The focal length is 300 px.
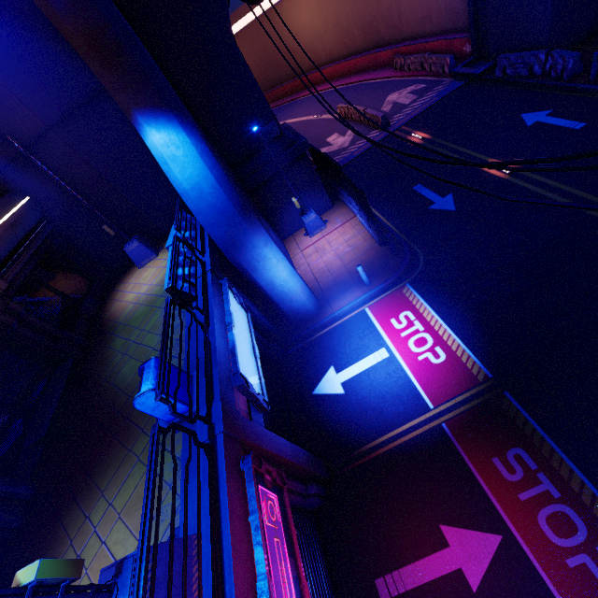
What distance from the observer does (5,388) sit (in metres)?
8.52

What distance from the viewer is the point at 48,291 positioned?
11.5 metres

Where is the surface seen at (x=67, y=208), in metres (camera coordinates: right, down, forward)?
(-9.40, -3.66, 12.15)

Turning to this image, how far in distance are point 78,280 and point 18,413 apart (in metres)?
6.44

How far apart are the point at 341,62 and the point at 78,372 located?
3413 cm

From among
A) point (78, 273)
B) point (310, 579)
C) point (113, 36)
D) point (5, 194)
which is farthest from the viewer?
point (78, 273)

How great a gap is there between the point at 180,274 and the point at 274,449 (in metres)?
5.87

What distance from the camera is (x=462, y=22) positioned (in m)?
18.9

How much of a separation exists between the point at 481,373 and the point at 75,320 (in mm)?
14254

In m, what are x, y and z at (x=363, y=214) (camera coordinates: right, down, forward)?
(2.82, -3.72, 13.16)

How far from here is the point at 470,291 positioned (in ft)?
32.3

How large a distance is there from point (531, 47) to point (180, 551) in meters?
23.6

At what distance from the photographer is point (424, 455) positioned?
7742 mm

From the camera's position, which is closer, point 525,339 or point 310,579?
point 310,579

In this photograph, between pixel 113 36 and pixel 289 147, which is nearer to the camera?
pixel 113 36

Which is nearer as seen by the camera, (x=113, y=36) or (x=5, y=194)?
(x=113, y=36)

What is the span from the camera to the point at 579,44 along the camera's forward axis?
14.5 m

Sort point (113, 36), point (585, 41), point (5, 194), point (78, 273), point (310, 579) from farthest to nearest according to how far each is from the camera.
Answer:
point (585, 41) > point (78, 273) > point (5, 194) > point (113, 36) > point (310, 579)

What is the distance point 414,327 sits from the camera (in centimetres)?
1005

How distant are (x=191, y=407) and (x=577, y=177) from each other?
556 inches

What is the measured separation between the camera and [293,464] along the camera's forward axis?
7.04 meters

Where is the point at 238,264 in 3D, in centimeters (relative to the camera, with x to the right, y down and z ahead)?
(-201, -114, 998)

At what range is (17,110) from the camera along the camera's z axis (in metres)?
9.97
